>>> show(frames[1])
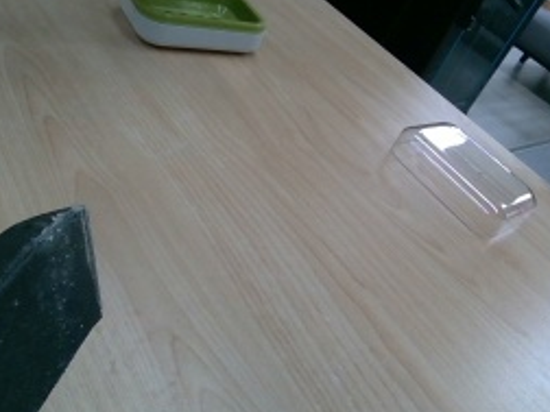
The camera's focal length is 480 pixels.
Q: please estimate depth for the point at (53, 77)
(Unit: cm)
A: 37 cm
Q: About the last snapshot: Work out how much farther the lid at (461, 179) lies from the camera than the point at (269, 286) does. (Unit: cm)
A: 13 cm
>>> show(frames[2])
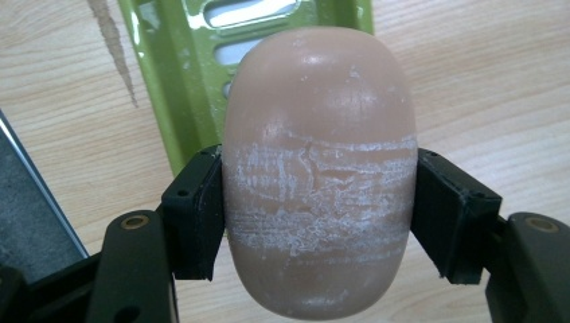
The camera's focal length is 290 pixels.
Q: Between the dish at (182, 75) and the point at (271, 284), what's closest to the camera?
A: The point at (271, 284)
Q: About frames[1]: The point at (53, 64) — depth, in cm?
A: 38 cm
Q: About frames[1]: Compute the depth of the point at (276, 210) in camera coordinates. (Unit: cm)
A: 34 cm
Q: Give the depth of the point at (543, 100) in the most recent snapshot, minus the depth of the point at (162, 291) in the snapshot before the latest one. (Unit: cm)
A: -11 cm
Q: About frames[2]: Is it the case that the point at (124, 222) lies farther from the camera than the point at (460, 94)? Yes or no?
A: No
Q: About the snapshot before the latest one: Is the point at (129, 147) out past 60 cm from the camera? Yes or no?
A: No
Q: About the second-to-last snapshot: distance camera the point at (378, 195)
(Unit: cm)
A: 39 cm
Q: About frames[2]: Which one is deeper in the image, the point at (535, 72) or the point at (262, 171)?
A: The point at (535, 72)
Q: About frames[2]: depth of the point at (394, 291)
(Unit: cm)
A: 19 cm
